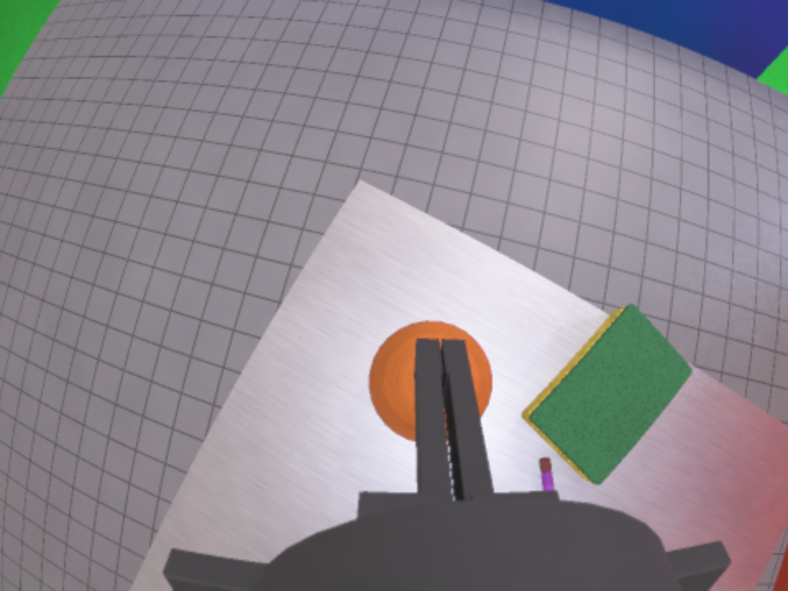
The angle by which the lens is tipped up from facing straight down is 12°.
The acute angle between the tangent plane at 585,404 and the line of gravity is 90°.
